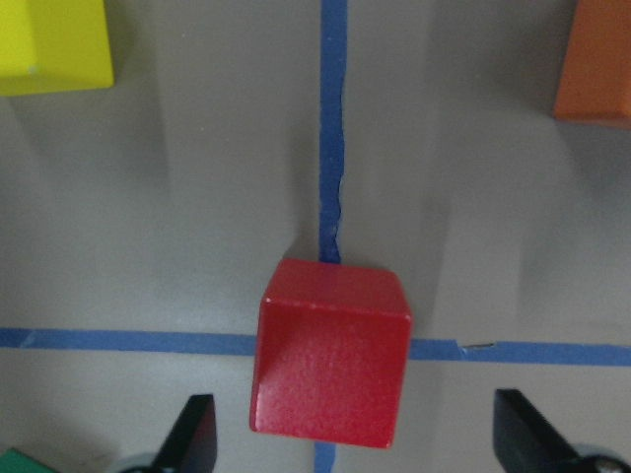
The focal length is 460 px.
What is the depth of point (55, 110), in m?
0.185
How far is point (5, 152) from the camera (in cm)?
19.1
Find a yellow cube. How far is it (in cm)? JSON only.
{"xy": [53, 39], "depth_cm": 14.4}
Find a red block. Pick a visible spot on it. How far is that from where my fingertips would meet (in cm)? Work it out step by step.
Where the fingertips would meet: pixel (351, 402), depth ~ 16.0 cm
Red block: pixel (336, 322), depth ~ 14.6 cm
Ahead = object depth - fingertip depth = 14.6 - 16.0 = -1.4 cm
Right of the fingertips ~ -0.6 cm
Down from the fingertips ~ -3.1 cm
Distance = sqrt(ahead**2 + right**2 + down**2) = sqrt((-1.4)**2 + (-0.6)**2 + (-3.1)**2) = 3.5 cm
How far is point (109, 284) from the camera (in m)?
0.203
